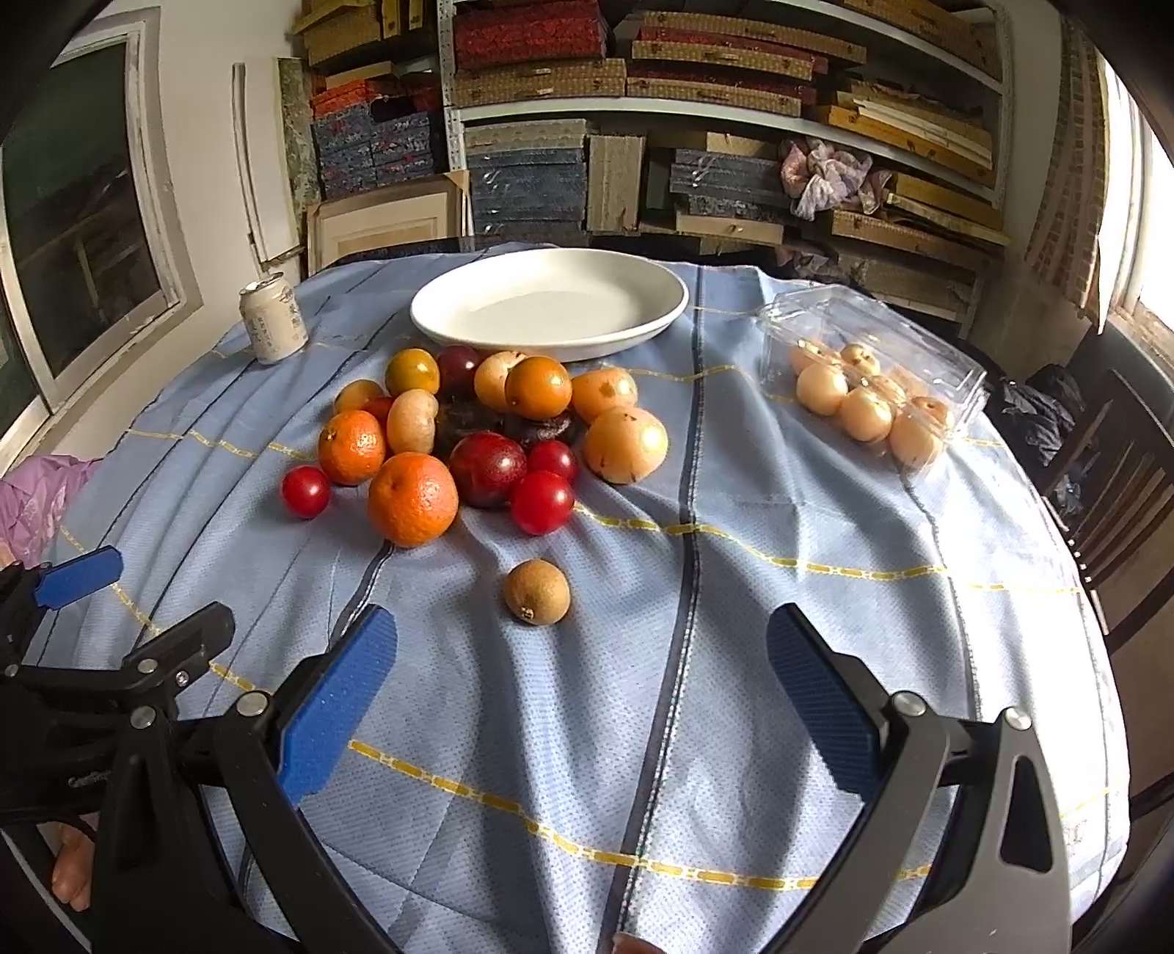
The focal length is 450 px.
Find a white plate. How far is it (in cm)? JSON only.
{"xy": [560, 303], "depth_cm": 43.1}
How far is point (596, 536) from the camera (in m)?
0.228
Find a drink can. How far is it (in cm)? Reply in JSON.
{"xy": [271, 312], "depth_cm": 35.9}
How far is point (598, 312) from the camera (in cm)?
41.3
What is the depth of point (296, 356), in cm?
39.5
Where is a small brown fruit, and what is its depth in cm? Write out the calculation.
Pixel: (536, 584)
Edge pixels: (532, 559), (541, 625)
Apparent span = sqrt((541 - 532)**2 + (625 - 559)**2) = 67 px
Real span ~ 2.8 cm
Depth = focal length * real span / apparent span = 450 * 2.8 / 67 = 18.8 cm
